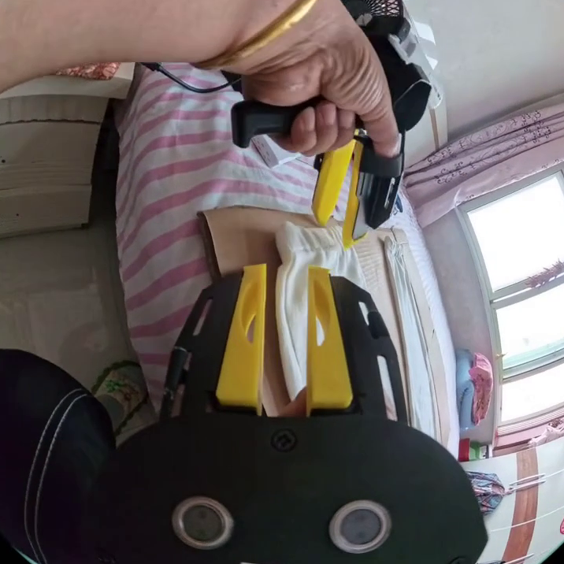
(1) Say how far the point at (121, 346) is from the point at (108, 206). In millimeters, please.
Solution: 646 mm
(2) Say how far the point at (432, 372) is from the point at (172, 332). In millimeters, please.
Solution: 1263 mm
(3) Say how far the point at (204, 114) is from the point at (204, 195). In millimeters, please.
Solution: 165 mm
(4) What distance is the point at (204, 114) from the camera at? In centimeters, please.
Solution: 29.1 cm
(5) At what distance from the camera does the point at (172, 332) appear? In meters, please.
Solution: 0.266 m
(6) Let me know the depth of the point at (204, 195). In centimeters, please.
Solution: 27.1 cm
